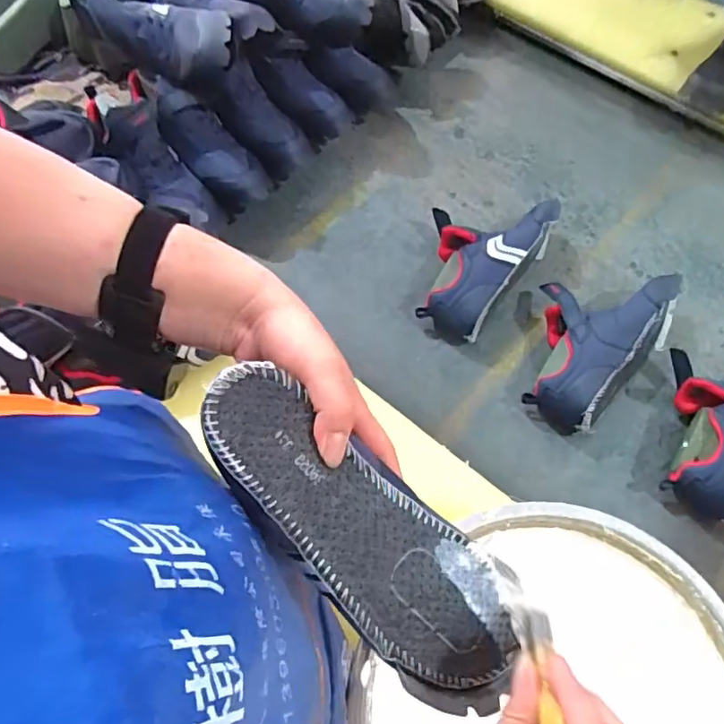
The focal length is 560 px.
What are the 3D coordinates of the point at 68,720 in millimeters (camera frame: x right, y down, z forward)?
(-73, 90, 138)

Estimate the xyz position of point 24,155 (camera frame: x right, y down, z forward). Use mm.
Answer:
(-190, -116, 342)

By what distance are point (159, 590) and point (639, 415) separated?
65.6 centimetres

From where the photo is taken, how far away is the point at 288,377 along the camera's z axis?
0.330m

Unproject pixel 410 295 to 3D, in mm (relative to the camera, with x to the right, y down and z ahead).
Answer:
(72, -93, 799)

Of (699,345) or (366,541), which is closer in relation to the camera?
(366,541)

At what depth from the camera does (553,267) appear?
2.698ft

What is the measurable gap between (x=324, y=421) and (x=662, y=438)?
21.40 inches

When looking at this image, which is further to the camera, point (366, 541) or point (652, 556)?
point (652, 556)

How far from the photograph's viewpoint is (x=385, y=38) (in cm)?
98.5

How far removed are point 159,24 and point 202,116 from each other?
0.352ft

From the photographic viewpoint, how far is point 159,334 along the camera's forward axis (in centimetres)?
37.1

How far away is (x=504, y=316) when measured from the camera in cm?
76.8

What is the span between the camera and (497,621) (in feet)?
1.066

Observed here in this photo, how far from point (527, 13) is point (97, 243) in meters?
1.074

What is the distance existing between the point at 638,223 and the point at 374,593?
2.510 feet

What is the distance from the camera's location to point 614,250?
81.6cm

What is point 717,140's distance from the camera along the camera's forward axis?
0.920 m

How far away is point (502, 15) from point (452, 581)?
1.089 m

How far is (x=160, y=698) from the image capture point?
0.546 feet

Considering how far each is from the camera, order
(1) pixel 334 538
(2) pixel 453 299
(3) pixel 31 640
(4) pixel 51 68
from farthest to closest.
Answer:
(4) pixel 51 68
(2) pixel 453 299
(1) pixel 334 538
(3) pixel 31 640

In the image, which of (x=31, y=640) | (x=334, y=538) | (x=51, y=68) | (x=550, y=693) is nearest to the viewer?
(x=31, y=640)

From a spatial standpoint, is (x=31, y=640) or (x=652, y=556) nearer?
(x=31, y=640)
